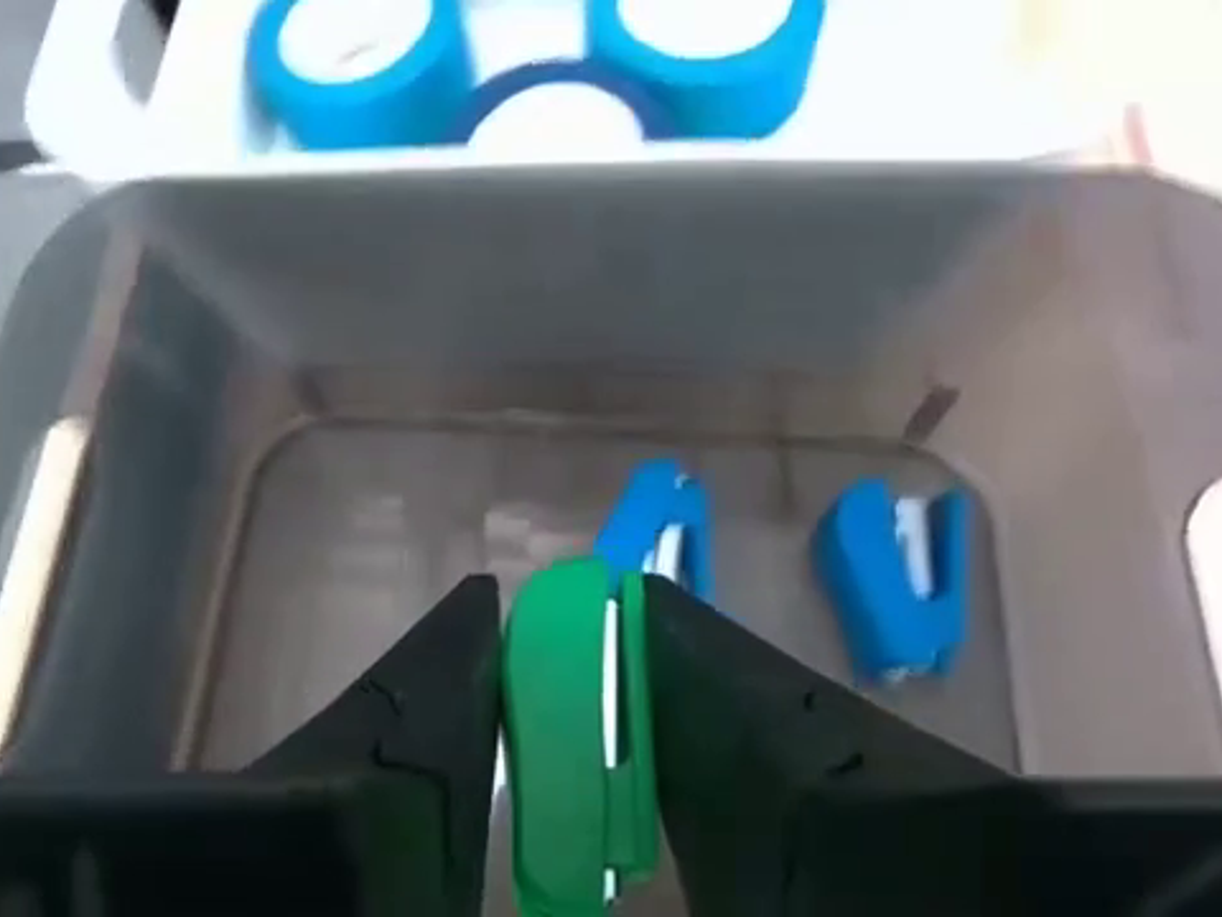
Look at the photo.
1. Is the blue stapler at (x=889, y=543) under 4 cm wide? (Y/N)
Y
2. Which direction, right or left, gets the blue stapler over to the grey bin at (x=370, y=365)?
Left
3. For the blue stapler to reach the grey bin at (x=370, y=365), which vertical direction in the image does it need to move?
Up
